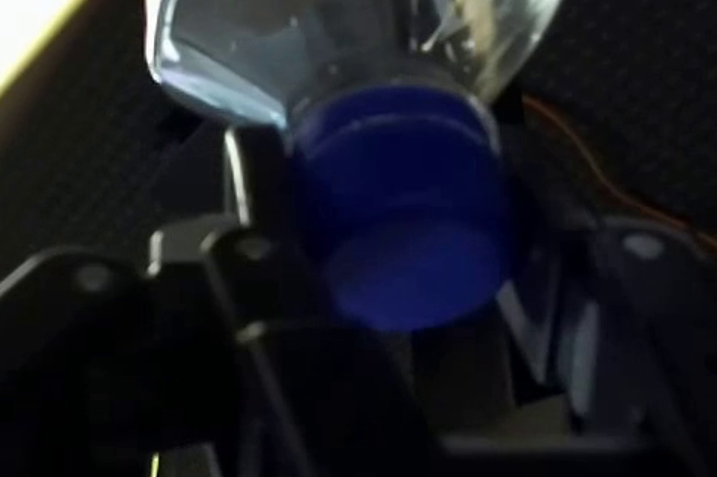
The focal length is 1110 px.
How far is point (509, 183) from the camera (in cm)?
15.2
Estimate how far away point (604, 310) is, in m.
0.117
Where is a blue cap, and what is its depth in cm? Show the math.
Location: (397, 163)
Endpoints: (373, 86), (428, 326)
Size in pixels = sqrt((428 - 373)^2 + (326 - 86)^2) = 246 px
Actual size ≈ 3.5 cm
Distance = focal length * actual size / size in pixels = 1110 * 3.5 / 246 = 15.8 cm
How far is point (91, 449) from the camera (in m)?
0.120
